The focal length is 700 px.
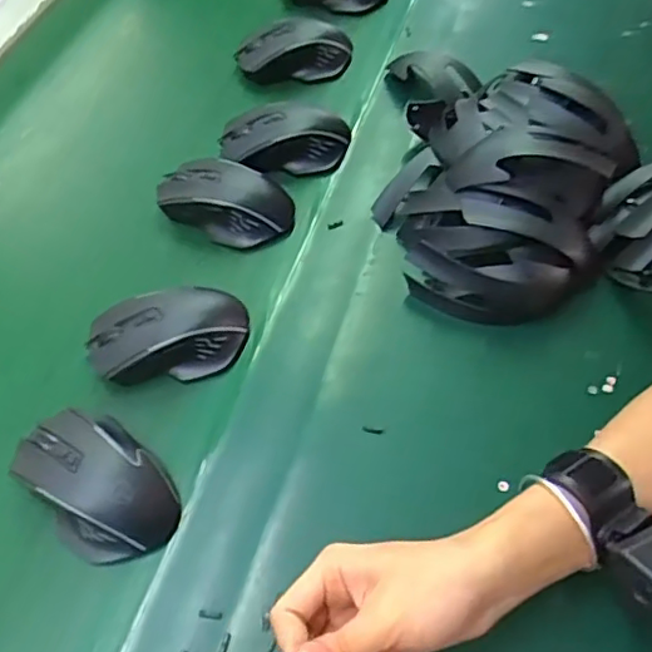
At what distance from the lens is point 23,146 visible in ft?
2.24

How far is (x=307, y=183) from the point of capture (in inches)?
24.70

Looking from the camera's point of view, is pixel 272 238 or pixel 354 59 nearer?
pixel 272 238

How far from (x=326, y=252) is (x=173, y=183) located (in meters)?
0.14

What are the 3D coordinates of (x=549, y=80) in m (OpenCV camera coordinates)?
(0.186, -0.204, 0.576)

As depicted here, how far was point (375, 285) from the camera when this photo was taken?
545 mm

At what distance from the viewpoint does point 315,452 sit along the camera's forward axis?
467 mm

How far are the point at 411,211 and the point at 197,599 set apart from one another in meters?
0.33

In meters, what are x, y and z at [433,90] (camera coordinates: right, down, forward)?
(0.100, -0.219, 0.646)

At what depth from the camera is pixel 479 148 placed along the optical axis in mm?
537

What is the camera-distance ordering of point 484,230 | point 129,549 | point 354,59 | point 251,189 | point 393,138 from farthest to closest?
1. point 354,59
2. point 393,138
3. point 251,189
4. point 484,230
5. point 129,549

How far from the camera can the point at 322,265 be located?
56.4cm

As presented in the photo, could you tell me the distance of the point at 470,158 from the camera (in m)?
0.54

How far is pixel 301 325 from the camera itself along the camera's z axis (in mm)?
540

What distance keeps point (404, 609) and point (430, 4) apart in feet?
2.15

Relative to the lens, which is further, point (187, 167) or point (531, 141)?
point (187, 167)

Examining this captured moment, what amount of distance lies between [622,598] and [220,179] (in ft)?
1.36

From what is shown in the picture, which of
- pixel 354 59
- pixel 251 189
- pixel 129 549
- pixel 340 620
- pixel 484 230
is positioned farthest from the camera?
pixel 354 59

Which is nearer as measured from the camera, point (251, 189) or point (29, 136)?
point (251, 189)

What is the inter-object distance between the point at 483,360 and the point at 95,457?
27.8 cm

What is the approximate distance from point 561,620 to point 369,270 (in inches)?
10.95

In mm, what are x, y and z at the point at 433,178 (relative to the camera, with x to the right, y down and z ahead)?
(88, -121, 571)

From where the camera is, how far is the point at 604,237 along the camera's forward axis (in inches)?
21.50
